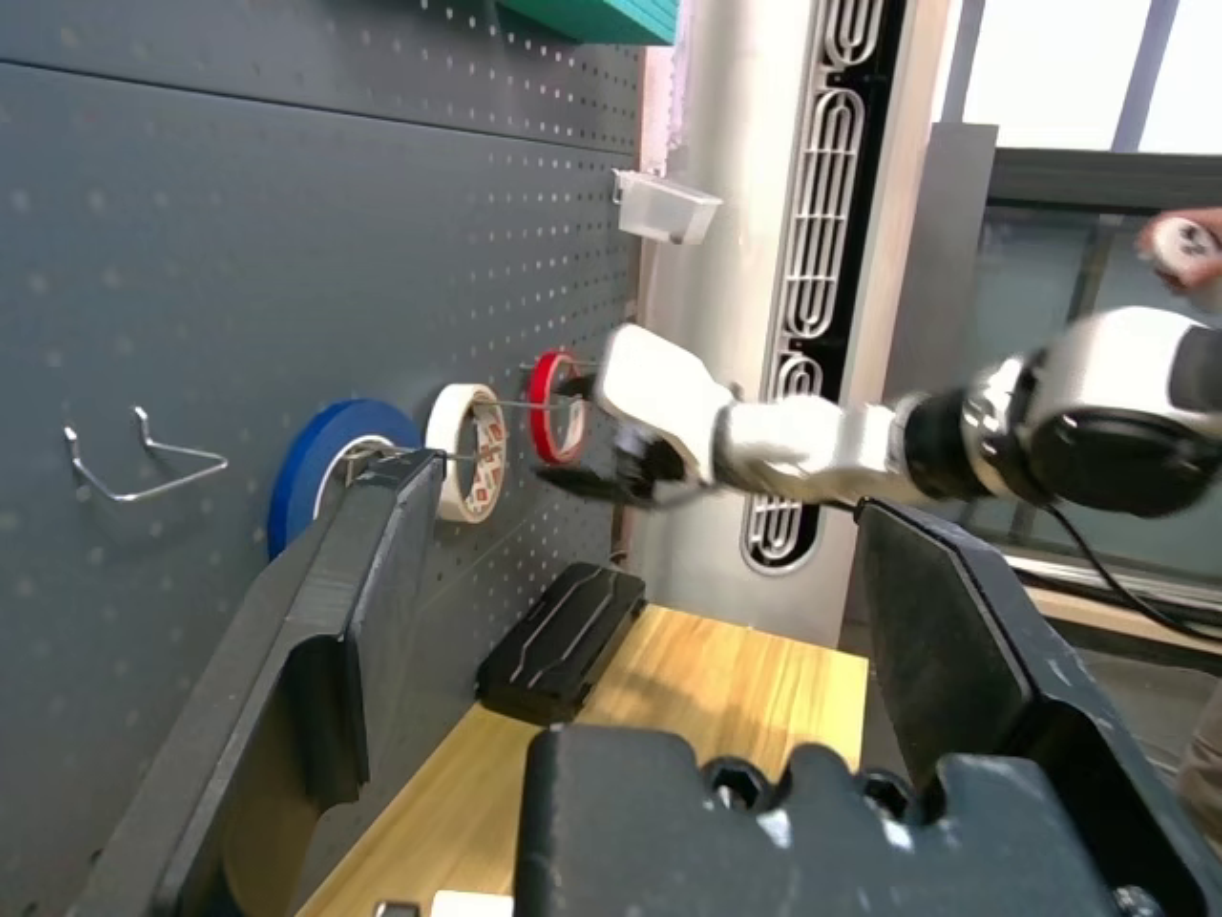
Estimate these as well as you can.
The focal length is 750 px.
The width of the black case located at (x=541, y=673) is 8 centimetres.
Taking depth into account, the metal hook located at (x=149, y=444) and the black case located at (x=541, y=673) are 37 centimetres apart.
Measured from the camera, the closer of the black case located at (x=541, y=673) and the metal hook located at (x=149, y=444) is the metal hook.
